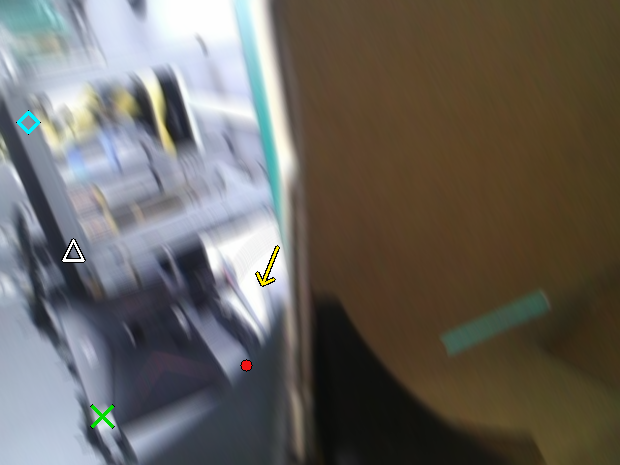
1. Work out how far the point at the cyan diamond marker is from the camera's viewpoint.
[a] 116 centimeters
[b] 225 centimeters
[b]
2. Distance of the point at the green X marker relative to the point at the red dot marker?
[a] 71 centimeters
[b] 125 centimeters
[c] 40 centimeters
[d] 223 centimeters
[d]
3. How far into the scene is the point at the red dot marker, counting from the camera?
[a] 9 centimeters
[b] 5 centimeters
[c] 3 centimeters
[a]
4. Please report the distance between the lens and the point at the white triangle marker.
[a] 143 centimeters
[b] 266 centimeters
[b]
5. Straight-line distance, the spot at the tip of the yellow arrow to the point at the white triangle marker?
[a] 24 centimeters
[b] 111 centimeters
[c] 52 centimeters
[b]
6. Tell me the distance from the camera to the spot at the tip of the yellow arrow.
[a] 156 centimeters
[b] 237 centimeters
[b]
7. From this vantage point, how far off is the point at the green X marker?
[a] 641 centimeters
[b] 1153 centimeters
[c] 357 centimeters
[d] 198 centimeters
[d]
